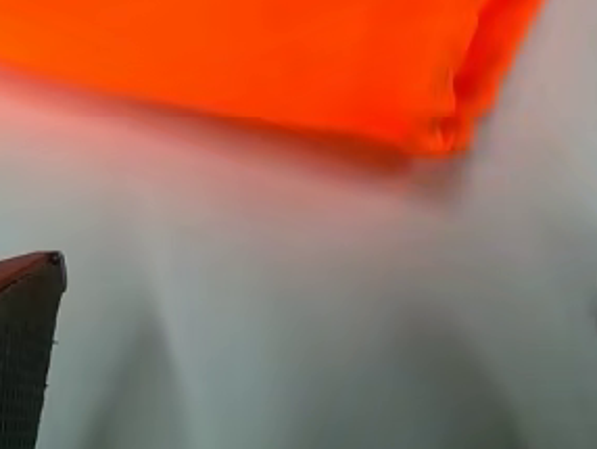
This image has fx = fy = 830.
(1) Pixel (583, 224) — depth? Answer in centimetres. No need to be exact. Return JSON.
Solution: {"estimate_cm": 14}
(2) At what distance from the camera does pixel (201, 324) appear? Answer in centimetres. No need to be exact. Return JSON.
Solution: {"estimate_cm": 13}
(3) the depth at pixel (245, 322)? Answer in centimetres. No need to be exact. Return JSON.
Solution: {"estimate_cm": 13}
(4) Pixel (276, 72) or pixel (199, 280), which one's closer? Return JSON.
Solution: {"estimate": "pixel (199, 280)"}
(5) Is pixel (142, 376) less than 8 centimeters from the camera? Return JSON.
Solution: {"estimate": false}
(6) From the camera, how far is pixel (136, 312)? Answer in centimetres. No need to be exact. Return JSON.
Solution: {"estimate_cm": 13}
